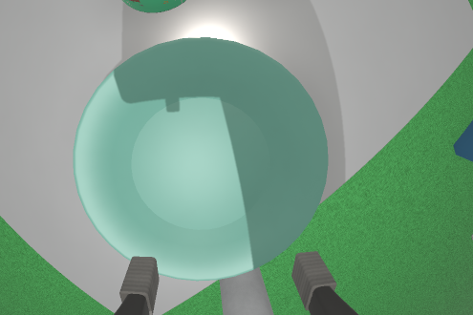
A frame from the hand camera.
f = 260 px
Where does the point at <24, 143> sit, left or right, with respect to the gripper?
left
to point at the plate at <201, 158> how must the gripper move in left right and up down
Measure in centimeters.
left 1.0 centimetres, up 0.1 centimetres
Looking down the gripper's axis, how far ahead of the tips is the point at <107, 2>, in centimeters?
13.2 centimetres
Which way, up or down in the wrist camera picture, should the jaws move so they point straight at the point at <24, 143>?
up
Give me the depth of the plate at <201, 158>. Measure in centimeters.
20.9 centimetres
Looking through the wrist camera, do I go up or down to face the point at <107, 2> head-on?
up
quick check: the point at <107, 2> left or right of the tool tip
left
